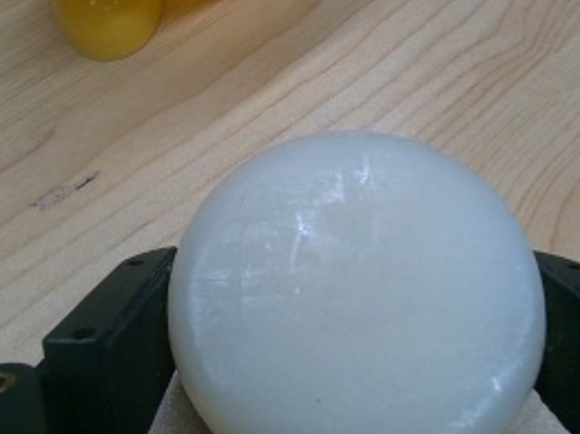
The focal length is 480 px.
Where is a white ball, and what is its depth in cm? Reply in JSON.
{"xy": [355, 291], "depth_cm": 7.6}
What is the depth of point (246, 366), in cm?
7.4
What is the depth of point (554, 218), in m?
0.12
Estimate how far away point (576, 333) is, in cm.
7.5
